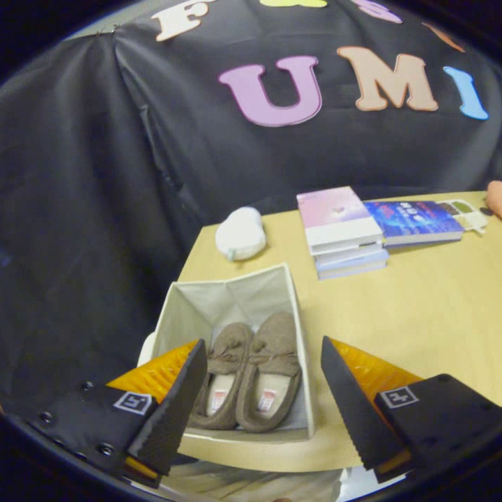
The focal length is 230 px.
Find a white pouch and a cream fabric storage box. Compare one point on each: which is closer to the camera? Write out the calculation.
White pouch: at (240, 233), depth ≈ 58.2 cm
Cream fabric storage box: at (232, 296), depth ≈ 35.7 cm
Comparison: 35.7 < 58.2
Closer: cream fabric storage box
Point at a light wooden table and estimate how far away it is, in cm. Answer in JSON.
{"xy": [441, 307], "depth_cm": 34.7}
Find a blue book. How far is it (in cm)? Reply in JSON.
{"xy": [413, 222], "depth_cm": 47.7}
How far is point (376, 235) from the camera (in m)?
0.43
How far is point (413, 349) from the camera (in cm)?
30.7
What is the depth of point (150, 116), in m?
0.60
